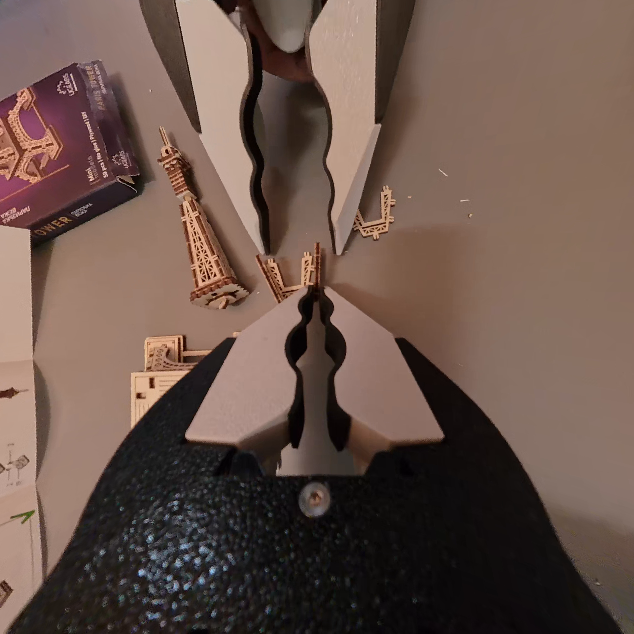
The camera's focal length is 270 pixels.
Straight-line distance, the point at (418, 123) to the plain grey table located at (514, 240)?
0.092m.

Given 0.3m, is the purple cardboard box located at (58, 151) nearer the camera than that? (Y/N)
Y.

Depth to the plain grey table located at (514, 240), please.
0.155m.

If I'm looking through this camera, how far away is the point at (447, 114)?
0.164m.

